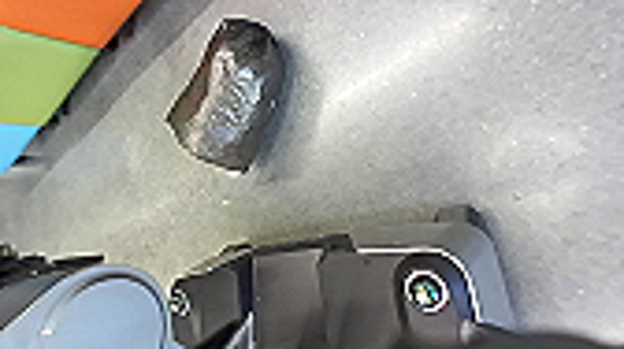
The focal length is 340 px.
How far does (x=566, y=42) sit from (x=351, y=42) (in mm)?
419

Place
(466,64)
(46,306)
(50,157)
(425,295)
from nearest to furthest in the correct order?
1. (46,306)
2. (425,295)
3. (466,64)
4. (50,157)

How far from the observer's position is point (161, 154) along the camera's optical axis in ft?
4.00

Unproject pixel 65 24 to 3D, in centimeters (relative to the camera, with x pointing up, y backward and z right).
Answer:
(47.2, -104.8, -77.1)

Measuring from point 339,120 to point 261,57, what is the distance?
23.4 cm

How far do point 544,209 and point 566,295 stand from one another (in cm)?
15.3

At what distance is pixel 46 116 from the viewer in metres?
1.46

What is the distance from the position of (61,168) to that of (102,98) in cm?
52.1

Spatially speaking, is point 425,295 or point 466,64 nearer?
point 425,295

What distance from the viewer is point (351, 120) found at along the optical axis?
2.643 feet

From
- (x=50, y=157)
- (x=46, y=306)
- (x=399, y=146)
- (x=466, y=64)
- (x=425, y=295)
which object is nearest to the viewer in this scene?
(x=46, y=306)

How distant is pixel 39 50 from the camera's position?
109.8cm

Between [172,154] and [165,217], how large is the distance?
236 mm

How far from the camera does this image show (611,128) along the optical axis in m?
0.56

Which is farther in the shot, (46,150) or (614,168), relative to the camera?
(46,150)

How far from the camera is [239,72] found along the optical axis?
745 millimetres

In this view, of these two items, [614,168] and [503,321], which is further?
[614,168]

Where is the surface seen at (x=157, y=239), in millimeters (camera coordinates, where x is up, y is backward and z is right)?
(-244, -1253, -572)

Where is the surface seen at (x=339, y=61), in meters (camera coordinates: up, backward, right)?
(0.275, -0.814, 0.070)

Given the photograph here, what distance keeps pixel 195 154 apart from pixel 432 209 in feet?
1.79

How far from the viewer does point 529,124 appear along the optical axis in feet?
2.03

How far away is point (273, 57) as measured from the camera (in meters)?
0.79

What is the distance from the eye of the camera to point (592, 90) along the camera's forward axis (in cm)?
56.9
